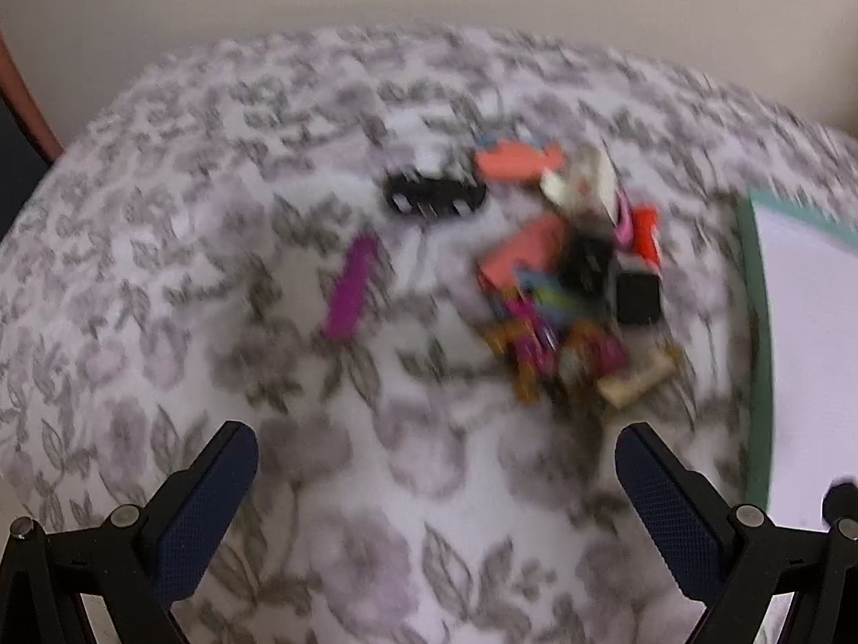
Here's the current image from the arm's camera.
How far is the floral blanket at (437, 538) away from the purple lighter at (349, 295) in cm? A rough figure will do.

16 cm

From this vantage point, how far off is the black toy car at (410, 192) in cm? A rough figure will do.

30 cm

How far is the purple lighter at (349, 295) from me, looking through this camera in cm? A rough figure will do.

28 cm

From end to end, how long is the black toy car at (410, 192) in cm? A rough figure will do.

7 cm

